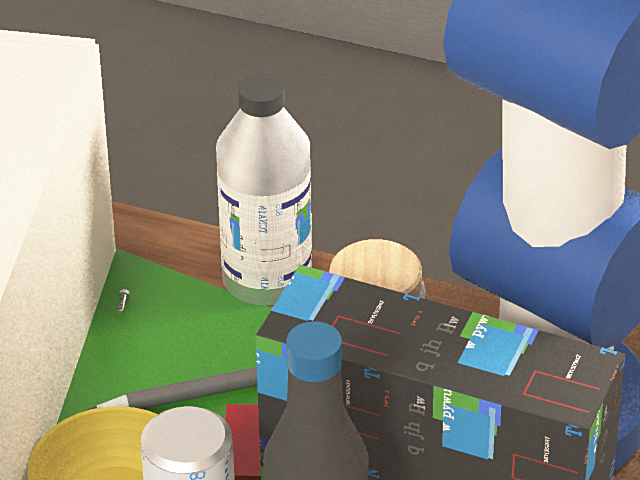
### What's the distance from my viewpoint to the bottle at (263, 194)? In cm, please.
roughly 169 cm

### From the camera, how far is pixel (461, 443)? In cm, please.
roughly 150 cm

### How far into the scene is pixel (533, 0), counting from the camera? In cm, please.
roughly 142 cm

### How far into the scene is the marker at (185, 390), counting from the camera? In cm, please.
roughly 169 cm

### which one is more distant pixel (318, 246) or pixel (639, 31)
pixel (318, 246)

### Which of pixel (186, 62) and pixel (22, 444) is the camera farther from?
pixel (186, 62)

